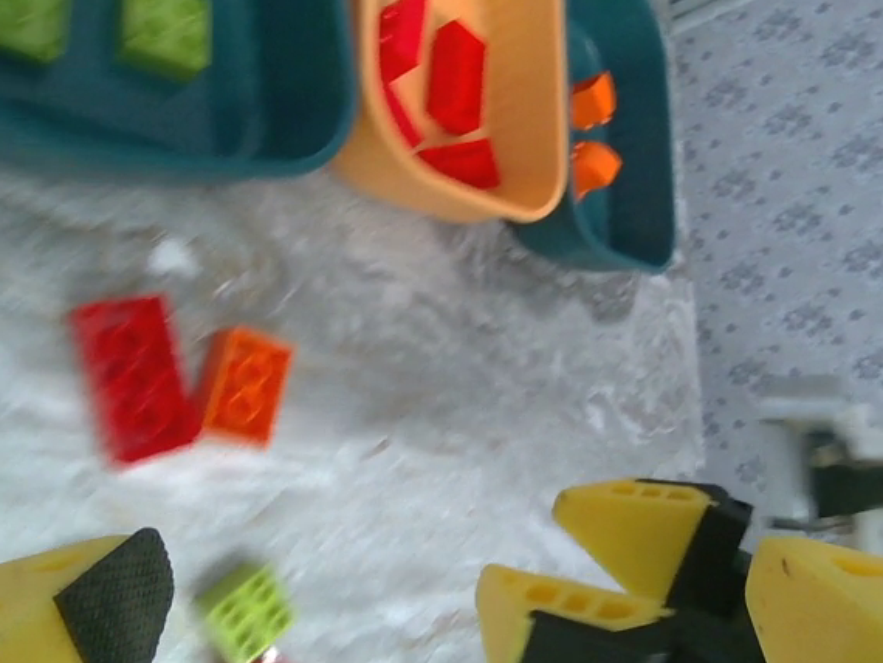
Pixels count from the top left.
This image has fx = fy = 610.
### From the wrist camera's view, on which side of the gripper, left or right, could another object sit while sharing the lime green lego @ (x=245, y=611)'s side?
left

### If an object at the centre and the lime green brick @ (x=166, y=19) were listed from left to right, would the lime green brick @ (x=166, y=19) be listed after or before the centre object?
before

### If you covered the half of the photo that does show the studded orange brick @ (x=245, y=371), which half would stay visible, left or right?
right

